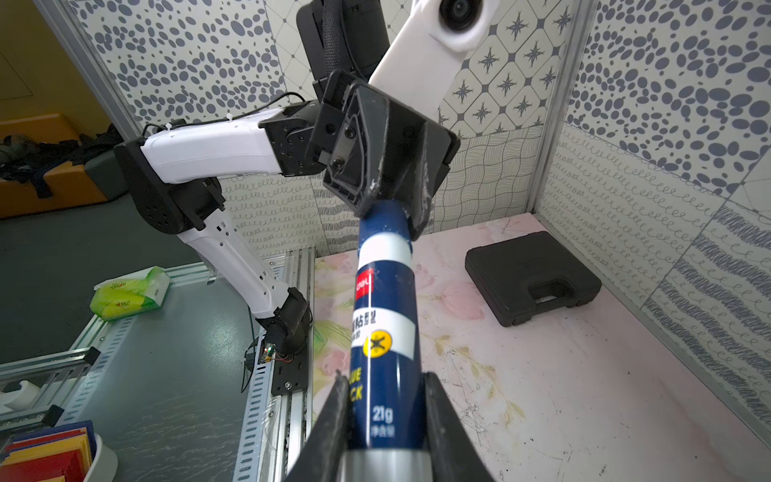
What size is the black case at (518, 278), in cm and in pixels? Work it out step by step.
True span ≈ 24.0 cm
Edge pixels: (479, 291), (579, 260)
Apparent span = √((579 - 479)² + (291 - 260)²) = 105 px
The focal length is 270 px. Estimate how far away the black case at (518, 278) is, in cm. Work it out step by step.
Distance = focal length · true span / apparent span = 270 · 24.0 / 105 = 61.7 cm
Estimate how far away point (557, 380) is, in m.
0.508
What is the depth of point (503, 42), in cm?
62.1
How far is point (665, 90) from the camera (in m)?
0.495
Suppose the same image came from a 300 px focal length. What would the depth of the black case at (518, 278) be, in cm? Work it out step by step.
Distance = focal length · true span / apparent span = 300 · 24.0 / 105 = 68.6 cm
